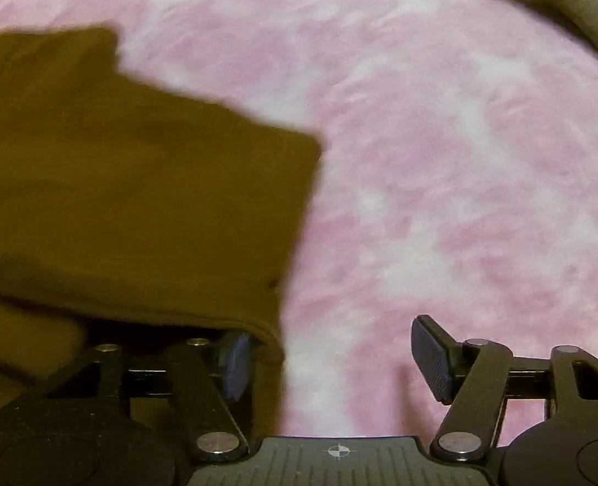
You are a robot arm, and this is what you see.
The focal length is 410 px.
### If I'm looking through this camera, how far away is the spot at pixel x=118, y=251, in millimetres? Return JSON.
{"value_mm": 158}

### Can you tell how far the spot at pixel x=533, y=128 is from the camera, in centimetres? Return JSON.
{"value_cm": 30.5}

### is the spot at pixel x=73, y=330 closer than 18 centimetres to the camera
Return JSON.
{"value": true}

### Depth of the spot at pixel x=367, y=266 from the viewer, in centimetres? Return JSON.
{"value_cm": 21.2}

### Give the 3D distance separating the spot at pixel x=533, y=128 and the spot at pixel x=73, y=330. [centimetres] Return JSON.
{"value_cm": 35.8}

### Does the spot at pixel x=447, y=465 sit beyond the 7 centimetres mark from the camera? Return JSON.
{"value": false}

